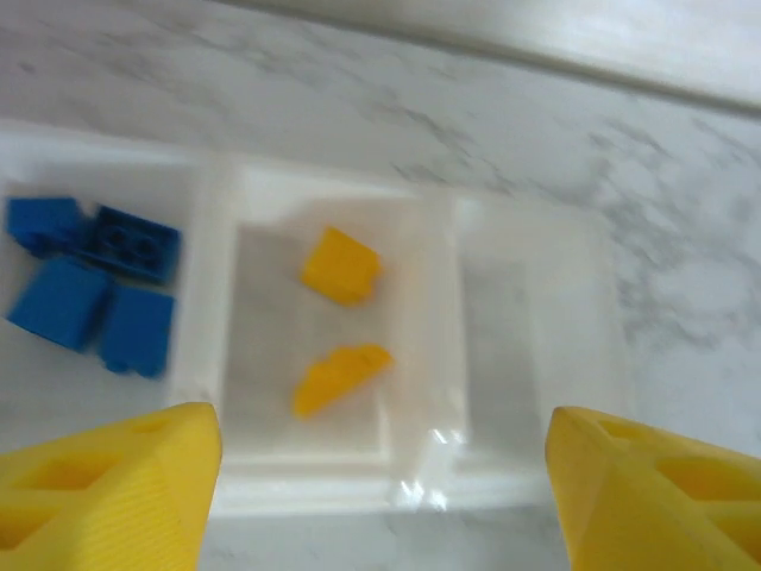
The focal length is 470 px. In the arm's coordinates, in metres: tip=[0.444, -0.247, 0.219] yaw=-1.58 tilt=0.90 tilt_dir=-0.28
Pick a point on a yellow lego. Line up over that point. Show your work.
Yellow lego: at (341, 268)
Going straight down, the gripper lands at: (277, 441)
Error right in the picture: about 0.026 m
Error up in the picture: about 0.100 m
Picture right, in the arm's axes = (cos(yaw), sin(yaw)) = (cos(-1.58), sin(-1.58)) = (-0.009, -1.000)
Picture up, in the arm's axes = (-sin(yaw), cos(yaw)) = (1.000, -0.009)
Move = error right * picture right + error up * picture up = 0.026 * (-0.009, -1.000) + 0.100 * (1.000, -0.009) = (0.100, -0.027) m
Target = tip + move = (0.444, -0.247) + (0.100, -0.027) = (0.544, -0.274) m
Length of the move = sqrt(0.100^2 + (-0.027)^2) = 0.104 m
Lined up already (within 0.02 m)? 0.104 >= 0.02, so no
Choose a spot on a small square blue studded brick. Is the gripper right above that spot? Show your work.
Small square blue studded brick: at (138, 321)
Going straight down, the gripper lands at: (277, 441)
Error right in the picture: about -0.082 m
Error up in the picture: about 0.058 m
Picture right, in the arm's axes = (cos(yaw), sin(yaw)) = (cos(-1.58), sin(-1.58)) = (-0.009, -1.000)
Picture up, in the arm's axes = (-sin(yaw), cos(yaw)) = (1.000, -0.009)
Move = error right * picture right + error up * picture up = -0.082 * (-0.009, -1.000) + 0.058 * (1.000, -0.009) = (0.059, 0.081) m
Target = tip + move = (0.444, -0.247) + (0.059, 0.081) = (0.503, -0.166) m
Length of the move = sqrt(0.059^2 + 0.081^2) = 0.100 m
Lined up (within 0.02 m)? 0.100 >= 0.02, so no
